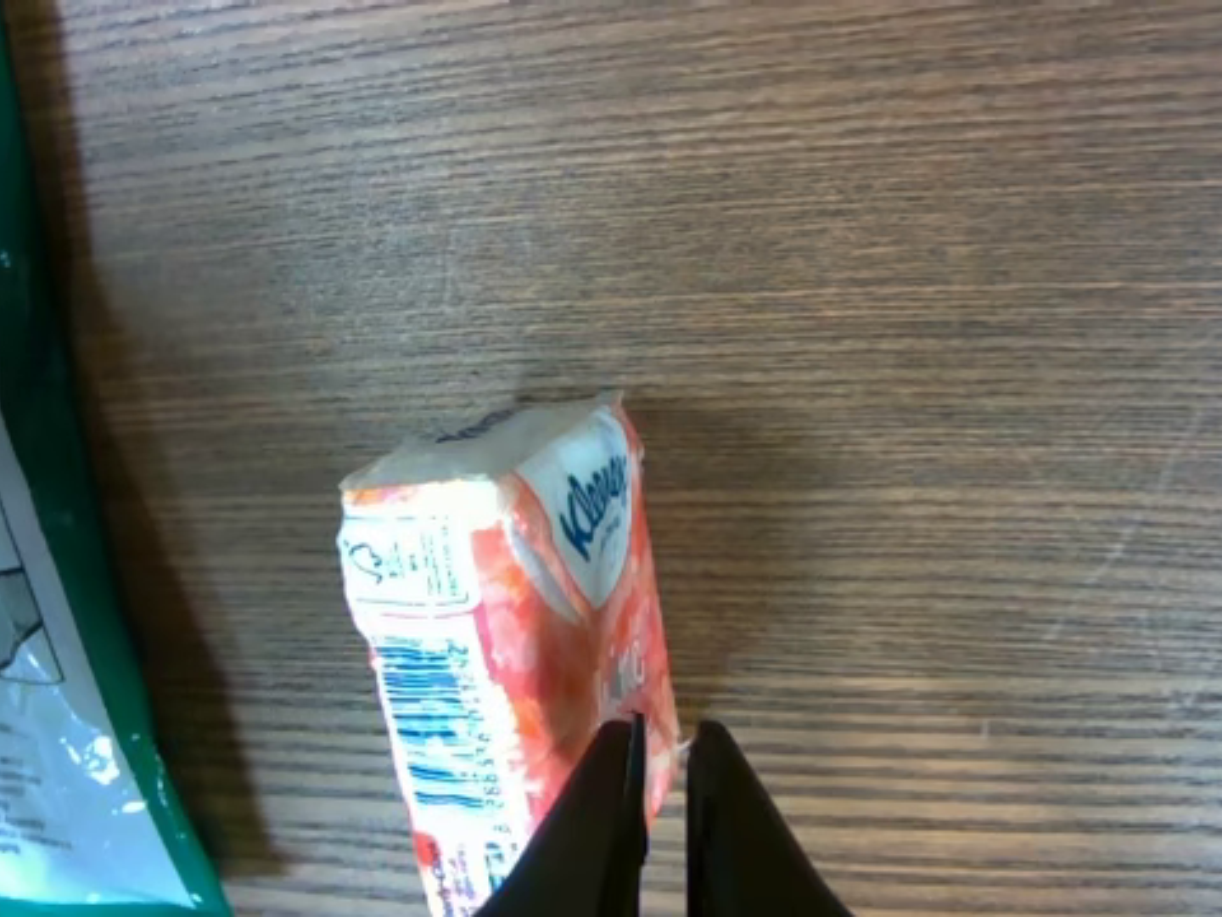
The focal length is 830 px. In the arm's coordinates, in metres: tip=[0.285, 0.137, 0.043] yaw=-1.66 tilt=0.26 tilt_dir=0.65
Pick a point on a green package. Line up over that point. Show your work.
Green package: pixel (19, 806)
Spot straight below the gripper: (719, 579)
Gap right in the image ≈ -0.147 m
Gap up in the image ≈ -0.058 m
Image right, in the arm's axes = (cos(yaw), sin(yaw)) = (cos(-1.66), sin(-1.66)) = (-0.089, -0.996)
Image up, in the arm's axes = (-sin(yaw), cos(yaw)) = (0.996, -0.089)
Move = gap right × image right + gap up × image up = -0.147 × (-0.089, -0.996) + (-0.058) × (0.996, -0.089) = (-0.045, 0.152) m
Target = tip + move = (0.285, 0.137) + (-0.045, 0.152) = (0.240, 0.289) m
Length of the move = √((-0.045)² + 0.152²) = 0.159 m
Lined up before the move (within 0.02 m)? 0.159 ≥ 0.02, so no
